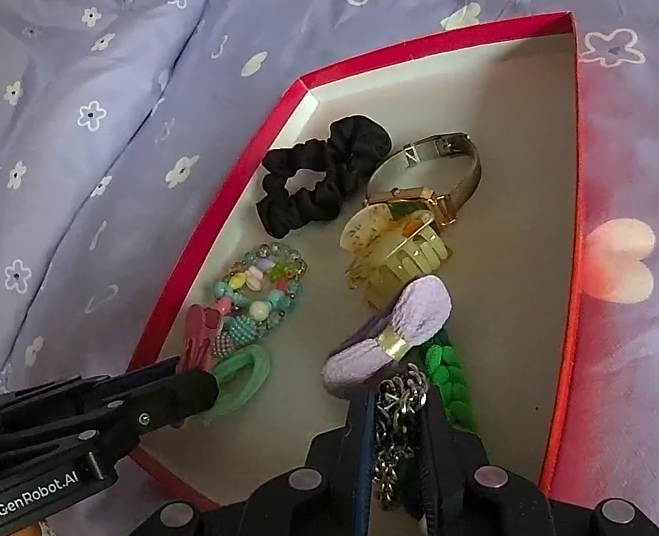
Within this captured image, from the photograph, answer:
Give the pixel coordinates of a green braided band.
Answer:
(454, 377)

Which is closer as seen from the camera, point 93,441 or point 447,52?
point 93,441

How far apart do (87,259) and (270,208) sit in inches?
11.92

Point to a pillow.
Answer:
(40, 94)

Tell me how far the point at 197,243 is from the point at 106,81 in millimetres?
457

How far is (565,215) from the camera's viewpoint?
14.1 cm

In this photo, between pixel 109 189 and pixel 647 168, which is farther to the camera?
pixel 109 189

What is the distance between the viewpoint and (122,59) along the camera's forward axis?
1.744ft

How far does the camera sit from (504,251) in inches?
5.93

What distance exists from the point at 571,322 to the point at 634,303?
37 millimetres

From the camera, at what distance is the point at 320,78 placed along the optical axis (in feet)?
1.000

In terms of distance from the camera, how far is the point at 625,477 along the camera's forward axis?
0.081m

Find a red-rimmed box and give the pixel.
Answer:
[571, 204]

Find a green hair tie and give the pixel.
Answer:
(242, 377)

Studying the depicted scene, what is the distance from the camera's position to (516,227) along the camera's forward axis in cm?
15.3

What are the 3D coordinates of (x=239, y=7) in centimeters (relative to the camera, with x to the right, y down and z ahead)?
(-14.2, -37.4, 51.7)

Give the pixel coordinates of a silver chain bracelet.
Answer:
[399, 422]

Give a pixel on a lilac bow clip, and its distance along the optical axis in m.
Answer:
(389,340), 0.123 m

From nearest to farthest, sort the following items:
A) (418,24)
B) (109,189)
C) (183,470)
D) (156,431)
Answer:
1. (183,470)
2. (156,431)
3. (418,24)
4. (109,189)

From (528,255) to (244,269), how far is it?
153 mm

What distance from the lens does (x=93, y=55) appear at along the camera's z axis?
0.526 m

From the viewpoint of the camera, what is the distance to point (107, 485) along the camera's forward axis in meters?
0.110

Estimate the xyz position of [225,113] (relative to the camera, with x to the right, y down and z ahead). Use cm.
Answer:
(-11.1, -15.9, 40.8)
